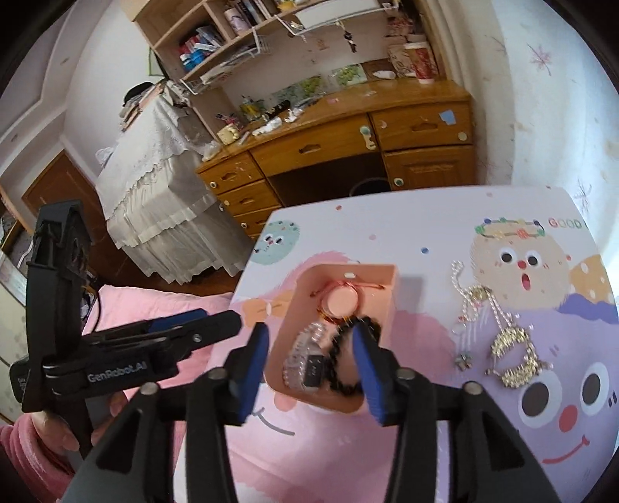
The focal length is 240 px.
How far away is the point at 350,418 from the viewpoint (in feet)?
0.745

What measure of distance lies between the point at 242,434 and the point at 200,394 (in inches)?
10.94

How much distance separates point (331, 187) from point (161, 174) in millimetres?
982

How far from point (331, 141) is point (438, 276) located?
0.649 metres

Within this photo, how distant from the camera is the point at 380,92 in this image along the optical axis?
66.7 centimetres

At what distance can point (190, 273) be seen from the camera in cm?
161.2

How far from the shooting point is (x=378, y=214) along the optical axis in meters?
0.397

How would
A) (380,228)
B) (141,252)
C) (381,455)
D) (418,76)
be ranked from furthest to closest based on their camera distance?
(141,252) > (418,76) > (380,228) > (381,455)

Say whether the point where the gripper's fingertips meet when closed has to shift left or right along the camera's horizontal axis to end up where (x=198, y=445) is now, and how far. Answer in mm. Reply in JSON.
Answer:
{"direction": "left", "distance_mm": 32}

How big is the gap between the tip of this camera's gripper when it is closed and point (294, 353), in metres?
0.184

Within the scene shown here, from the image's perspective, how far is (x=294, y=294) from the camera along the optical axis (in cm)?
31.3

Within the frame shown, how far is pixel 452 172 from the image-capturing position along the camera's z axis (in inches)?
27.15

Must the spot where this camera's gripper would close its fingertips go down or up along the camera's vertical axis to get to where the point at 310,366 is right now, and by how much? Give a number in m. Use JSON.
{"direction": "down", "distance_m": 0.088}

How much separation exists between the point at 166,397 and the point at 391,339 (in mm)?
253

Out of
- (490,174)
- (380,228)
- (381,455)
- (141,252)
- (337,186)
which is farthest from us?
(141,252)

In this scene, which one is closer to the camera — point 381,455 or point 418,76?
point 381,455

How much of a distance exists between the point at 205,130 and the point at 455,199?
1.267 metres

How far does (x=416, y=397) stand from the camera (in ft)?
0.210

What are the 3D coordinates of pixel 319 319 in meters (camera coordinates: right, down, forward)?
(0.012, 0.073, 0.322)

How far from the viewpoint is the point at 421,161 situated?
0.704 metres

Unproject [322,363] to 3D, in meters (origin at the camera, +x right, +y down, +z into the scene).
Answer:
(0.014, 0.118, 0.272)

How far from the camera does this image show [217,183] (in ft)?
3.388

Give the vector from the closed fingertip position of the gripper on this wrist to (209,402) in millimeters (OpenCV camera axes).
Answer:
(-33, 7, -67)

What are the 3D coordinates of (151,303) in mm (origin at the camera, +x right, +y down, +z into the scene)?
(-662, 154, 813)

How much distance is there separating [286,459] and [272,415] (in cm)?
6.4

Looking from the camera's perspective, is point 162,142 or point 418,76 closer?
point 418,76

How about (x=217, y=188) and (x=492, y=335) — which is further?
(x=217, y=188)
